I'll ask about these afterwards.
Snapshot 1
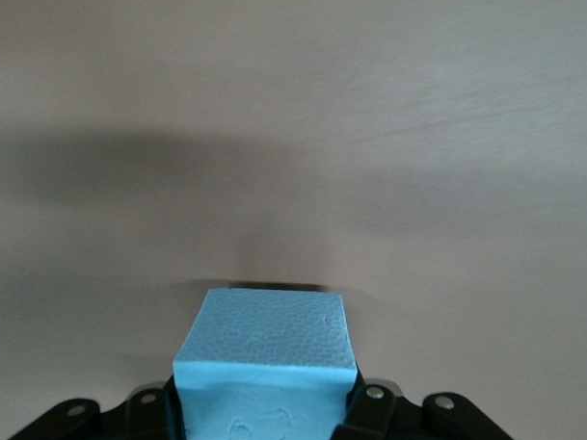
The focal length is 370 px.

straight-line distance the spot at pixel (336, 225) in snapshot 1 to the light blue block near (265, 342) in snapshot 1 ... 0.07 metres
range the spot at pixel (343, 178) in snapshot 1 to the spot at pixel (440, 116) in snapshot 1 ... 0.05 metres
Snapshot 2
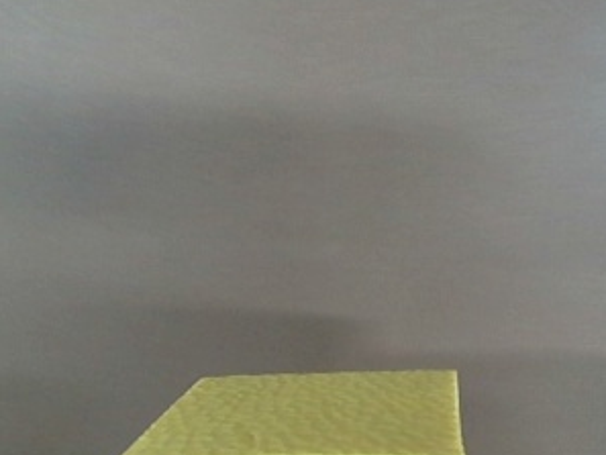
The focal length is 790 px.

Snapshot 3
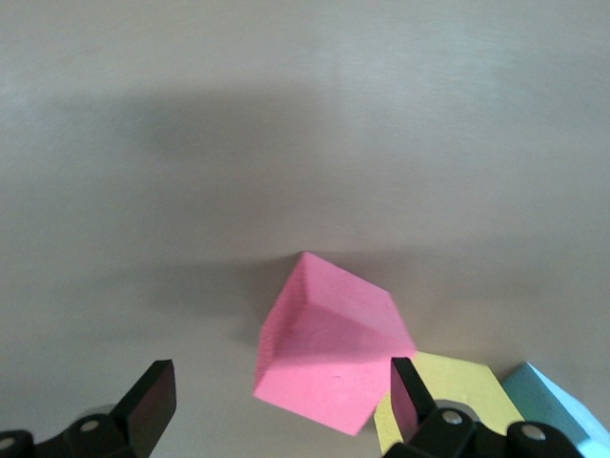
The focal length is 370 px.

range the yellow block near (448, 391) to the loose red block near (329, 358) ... 0.09 metres
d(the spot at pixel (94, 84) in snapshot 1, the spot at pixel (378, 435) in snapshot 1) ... 0.17 metres
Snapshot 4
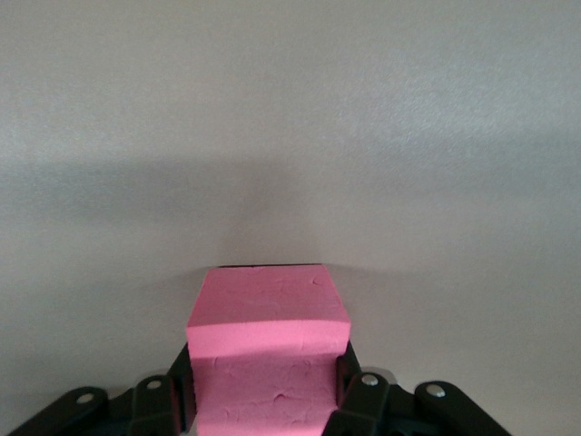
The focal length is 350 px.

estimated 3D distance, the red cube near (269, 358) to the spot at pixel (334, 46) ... 0.14 metres
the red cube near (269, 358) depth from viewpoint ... 0.12 metres
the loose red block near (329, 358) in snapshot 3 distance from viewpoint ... 0.17 metres
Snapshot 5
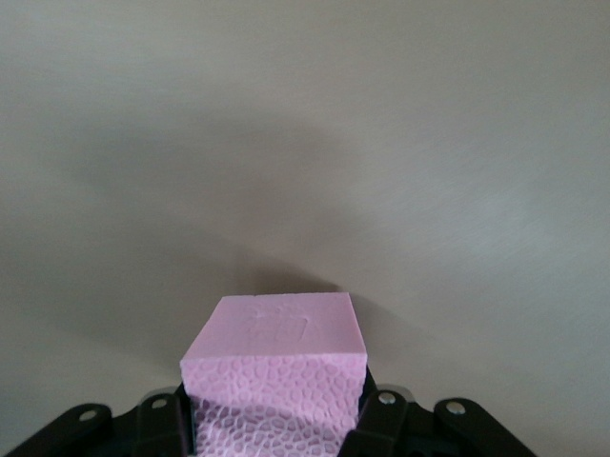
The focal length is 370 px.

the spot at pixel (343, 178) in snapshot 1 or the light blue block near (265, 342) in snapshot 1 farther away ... the spot at pixel (343, 178) in snapshot 1
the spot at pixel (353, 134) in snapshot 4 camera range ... 0.17 metres
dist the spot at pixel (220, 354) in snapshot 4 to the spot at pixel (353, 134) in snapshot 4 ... 0.12 metres
